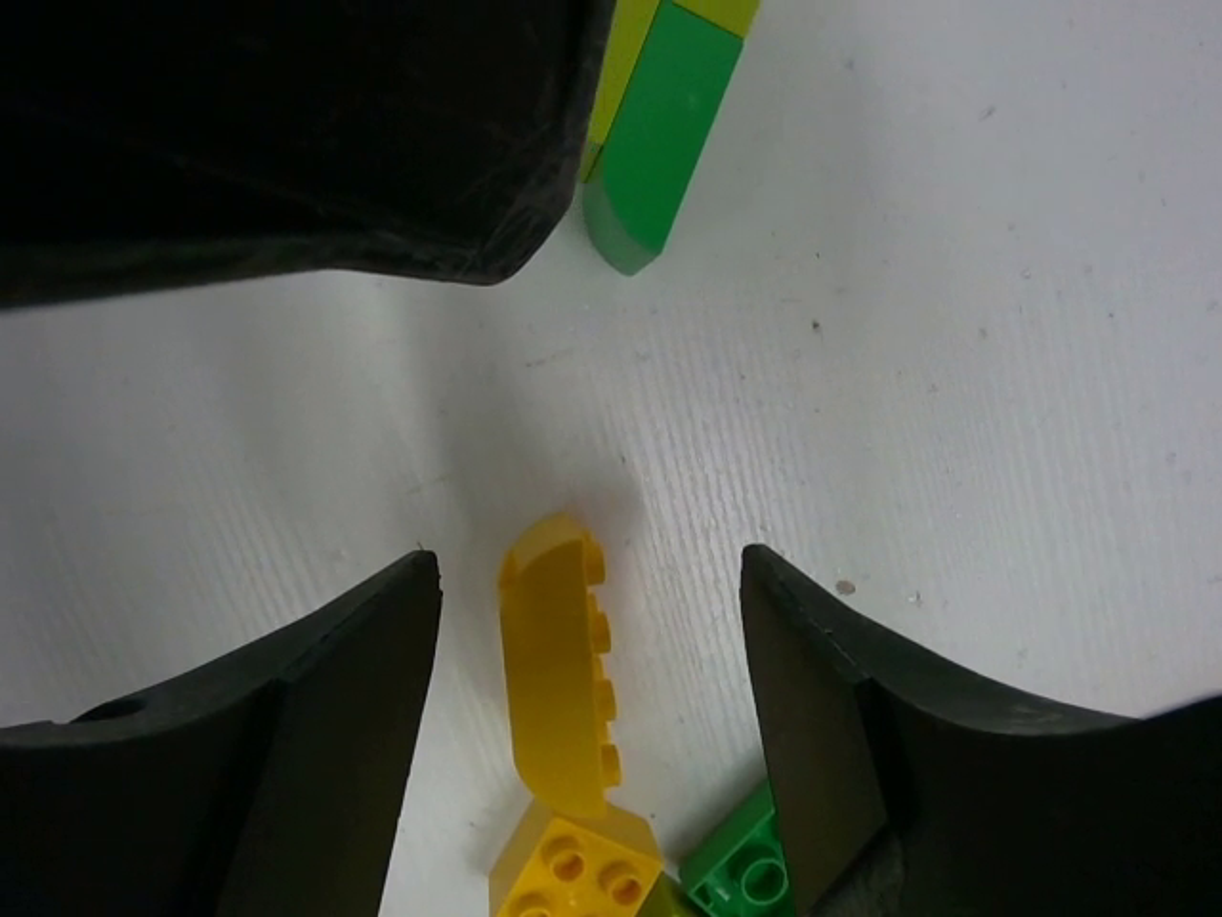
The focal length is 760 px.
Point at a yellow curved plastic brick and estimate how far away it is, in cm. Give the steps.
Location: (554, 625)
Edge pixels: (546, 521), (570, 814)
Size in pixels = sqrt((570 - 546)**2 + (814 - 521)**2) = 294 px
True size ~ 6.4 cm
Depth = focal length * true size / size in pixels = 760 * 6.4 / 294 = 16.5 cm
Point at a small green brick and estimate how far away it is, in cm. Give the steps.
Location: (690, 56)
Edge pixels: (613, 123), (697, 156)
Size in pixels = sqrt((697 - 613)**2 + (156 - 123)**2) = 90 px
True size ~ 1.8 cm
Depth = focal length * true size / size in pixels = 760 * 1.8 / 90 = 15.2 cm
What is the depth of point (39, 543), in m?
0.166
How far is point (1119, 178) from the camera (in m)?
0.203
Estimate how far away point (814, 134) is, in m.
0.187
